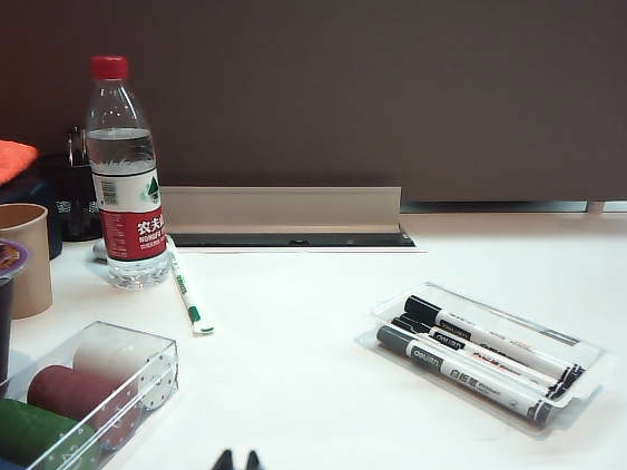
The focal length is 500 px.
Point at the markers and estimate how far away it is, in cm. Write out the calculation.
Pixel: (478, 354)
Opposite edges: (401, 316), (560, 393)
Apparent span = sqrt((560 - 401)**2 + (393 - 316)**2) = 177 px
True span ~ 13.4 cm
Distance from the camera = focal length * true span / apparent span = 500 * 13.4 / 177 = 37.9 cm
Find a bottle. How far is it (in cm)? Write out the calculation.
Pixel: (127, 179)
Opposite edges: (103, 55), (145, 286)
Apparent span = sqrt((145 - 103)**2 + (286 - 55)**2) = 235 px
True span ~ 22.4 cm
Distance from the camera = focal length * true span / apparent span = 500 * 22.4 / 235 = 47.7 cm
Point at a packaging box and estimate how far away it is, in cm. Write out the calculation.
Pixel: (588, 359)
Opposite edges: (389, 303), (589, 398)
Apparent span = sqrt((589 - 389)**2 + (398 - 303)**2) = 221 px
True span ~ 16.5 cm
Distance from the camera = focal length * true span / apparent span = 500 * 16.5 / 221 = 37.3 cm
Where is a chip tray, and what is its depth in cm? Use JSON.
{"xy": [56, 428], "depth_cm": 29.2}
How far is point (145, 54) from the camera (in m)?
0.649
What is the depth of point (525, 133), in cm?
70.9
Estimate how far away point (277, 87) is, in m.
0.671
